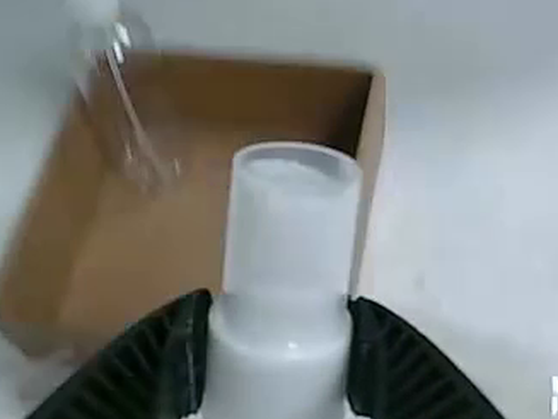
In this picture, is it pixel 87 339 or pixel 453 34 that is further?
pixel 453 34

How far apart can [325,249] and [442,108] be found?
1.081 ft

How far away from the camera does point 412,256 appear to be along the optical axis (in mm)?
381

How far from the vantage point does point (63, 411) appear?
103 millimetres

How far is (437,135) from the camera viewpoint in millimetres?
422

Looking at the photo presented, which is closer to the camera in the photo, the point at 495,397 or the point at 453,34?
the point at 495,397

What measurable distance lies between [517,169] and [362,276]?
0.10 meters

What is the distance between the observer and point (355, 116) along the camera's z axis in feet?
1.37

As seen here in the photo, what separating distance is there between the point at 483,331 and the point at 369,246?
70 mm

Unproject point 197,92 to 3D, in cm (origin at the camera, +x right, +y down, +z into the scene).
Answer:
(-4.5, -6.4, 42.7)

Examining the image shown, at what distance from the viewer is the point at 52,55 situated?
50.9 centimetres

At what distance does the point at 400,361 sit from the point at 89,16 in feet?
0.88

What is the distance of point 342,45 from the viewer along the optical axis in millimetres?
473

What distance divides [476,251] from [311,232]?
275 millimetres

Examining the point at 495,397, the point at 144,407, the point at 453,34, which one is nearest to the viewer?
the point at 144,407

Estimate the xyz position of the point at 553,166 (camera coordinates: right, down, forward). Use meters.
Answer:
(0.141, -0.022, 0.400)

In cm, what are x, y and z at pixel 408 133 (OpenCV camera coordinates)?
(7.1, -4.2, 42.5)

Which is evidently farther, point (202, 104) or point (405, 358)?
point (202, 104)

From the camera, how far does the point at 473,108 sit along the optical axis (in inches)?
16.89

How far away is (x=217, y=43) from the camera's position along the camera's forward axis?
490 millimetres

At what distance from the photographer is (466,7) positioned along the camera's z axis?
475 mm

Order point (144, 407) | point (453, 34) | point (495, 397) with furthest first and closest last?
point (453, 34) > point (495, 397) > point (144, 407)
